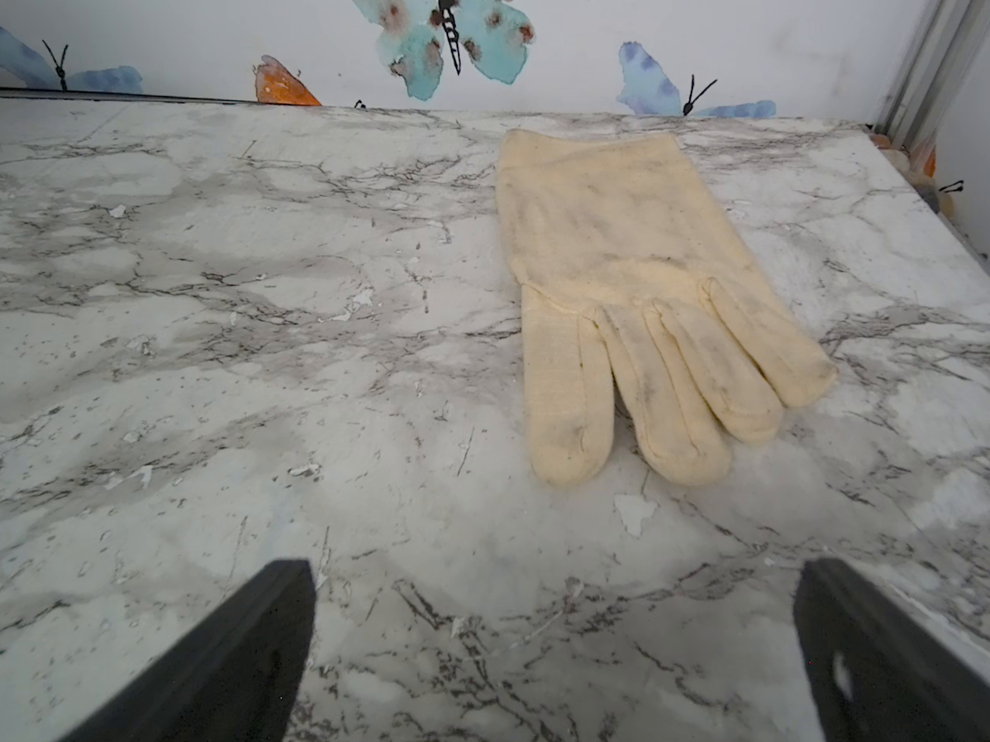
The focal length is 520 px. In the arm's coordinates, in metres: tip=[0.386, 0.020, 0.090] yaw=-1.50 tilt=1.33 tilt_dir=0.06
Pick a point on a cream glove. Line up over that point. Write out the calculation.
Cream glove: at (649, 302)
Going straight down, the gripper lands at: (536, 721)
Error right in the image ~ 0.053 m
Error up in the image ~ 0.153 m
Image right, in the arm's axes = (cos(yaw), sin(yaw)) = (cos(-1.50), sin(-1.50)) = (0.071, -0.997)
Image up, in the arm's axes = (-sin(yaw), cos(yaw)) = (0.997, 0.071)
Move = error right * image right + error up * image up = 0.053 * (0.071, -0.997) + 0.153 * (0.997, 0.071) = (0.156, -0.042) m
Goal = tip + move = (0.386, 0.020) + (0.156, -0.042) = (0.542, -0.022) m
Distance to move = sqrt(0.156**2 + (-0.042)**2) = 0.162 m
Already lined up (within 0.02 m)? 0.162 >= 0.02, so no
